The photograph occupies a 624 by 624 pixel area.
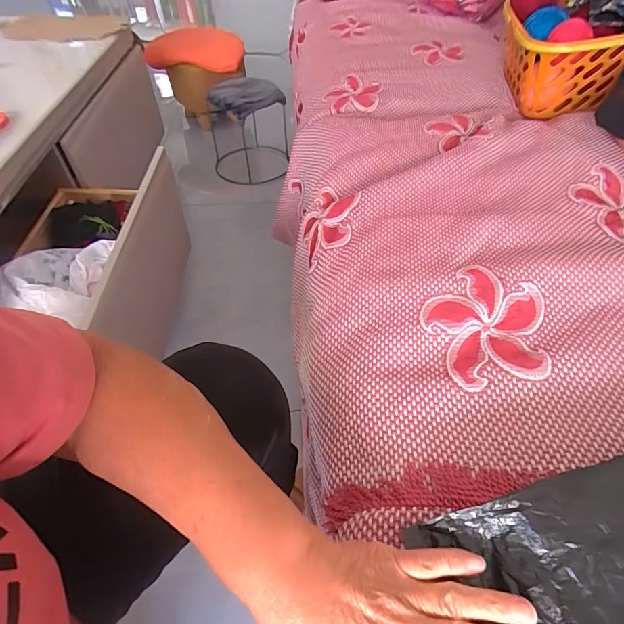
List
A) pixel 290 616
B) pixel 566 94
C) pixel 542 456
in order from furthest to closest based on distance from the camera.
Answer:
1. pixel 566 94
2. pixel 542 456
3. pixel 290 616

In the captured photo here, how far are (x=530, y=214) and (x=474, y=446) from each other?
1.104 ft

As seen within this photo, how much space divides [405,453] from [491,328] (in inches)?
6.60

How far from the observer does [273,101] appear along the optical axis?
1.381 m

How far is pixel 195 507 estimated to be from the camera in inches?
9.75

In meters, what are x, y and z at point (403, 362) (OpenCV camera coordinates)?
(0.094, 0.052, 0.395)

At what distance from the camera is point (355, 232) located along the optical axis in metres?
0.540

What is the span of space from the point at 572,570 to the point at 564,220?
0.415 meters

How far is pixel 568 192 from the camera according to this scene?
53.5cm

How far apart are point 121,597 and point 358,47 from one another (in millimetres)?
1294

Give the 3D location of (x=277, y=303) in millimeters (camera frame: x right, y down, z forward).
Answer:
(-93, -21, 1095)

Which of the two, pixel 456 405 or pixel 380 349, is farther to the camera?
pixel 380 349

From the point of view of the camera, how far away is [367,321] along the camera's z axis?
1.450 ft

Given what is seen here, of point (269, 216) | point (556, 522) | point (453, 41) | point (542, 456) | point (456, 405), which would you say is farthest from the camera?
point (269, 216)

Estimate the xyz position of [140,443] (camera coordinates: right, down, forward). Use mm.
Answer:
(-114, 89, 267)

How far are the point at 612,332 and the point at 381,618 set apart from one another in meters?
0.341

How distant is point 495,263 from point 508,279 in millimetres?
34

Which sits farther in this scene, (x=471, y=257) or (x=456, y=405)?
(x=471, y=257)

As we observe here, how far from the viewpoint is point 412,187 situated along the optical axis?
56.7 centimetres

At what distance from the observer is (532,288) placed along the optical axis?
0.419 m

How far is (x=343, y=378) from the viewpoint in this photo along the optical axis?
405 millimetres

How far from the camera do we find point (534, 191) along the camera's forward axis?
1.764 feet

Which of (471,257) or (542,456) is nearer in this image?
(542,456)
